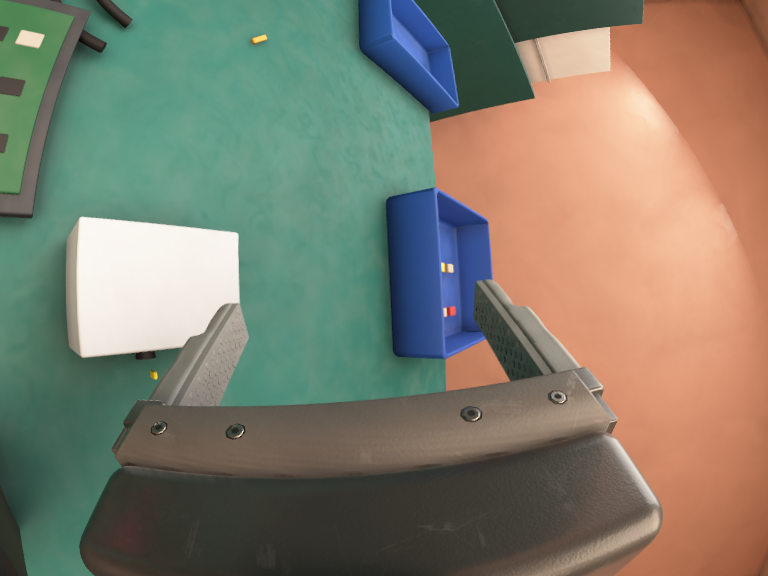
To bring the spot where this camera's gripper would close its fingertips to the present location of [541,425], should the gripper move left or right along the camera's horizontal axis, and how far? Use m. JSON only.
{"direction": "right", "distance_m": 0.044}

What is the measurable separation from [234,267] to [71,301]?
121 mm

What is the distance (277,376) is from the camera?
1.159 ft

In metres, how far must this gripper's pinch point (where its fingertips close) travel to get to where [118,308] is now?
0.143

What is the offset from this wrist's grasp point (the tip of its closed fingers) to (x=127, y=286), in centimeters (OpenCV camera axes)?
(-14.0, -1.1, 0.7)

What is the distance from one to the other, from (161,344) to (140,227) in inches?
2.91

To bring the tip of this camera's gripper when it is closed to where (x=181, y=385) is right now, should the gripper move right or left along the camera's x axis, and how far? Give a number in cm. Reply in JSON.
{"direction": "left", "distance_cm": 5.5}

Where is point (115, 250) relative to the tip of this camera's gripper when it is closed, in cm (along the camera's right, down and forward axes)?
(-14.5, -3.3, 0.0)

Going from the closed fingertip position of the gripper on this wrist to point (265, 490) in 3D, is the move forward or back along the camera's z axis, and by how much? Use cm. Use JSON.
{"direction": "back", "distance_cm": 11.0}

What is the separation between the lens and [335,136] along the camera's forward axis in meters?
0.455

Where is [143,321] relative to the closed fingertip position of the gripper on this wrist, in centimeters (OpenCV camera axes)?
(-13.3, 1.0, 1.5)

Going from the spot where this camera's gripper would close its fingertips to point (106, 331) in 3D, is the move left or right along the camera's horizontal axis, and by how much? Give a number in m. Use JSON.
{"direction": "left", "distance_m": 0.147}

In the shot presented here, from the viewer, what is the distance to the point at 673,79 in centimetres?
118.6

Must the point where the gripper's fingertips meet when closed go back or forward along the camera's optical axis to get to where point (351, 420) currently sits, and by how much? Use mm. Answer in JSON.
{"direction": "back", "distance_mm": 93}

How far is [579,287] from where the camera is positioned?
1561mm

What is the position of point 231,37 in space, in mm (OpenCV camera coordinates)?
(-171, -282, 299)

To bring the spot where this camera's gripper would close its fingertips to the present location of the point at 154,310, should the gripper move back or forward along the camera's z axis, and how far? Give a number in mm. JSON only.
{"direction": "forward", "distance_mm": 22}

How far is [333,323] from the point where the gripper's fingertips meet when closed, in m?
0.280

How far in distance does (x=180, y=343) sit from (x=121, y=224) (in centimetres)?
8.4

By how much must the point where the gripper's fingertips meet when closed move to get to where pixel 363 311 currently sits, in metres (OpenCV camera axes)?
(-0.017, 0.022, 0.329)
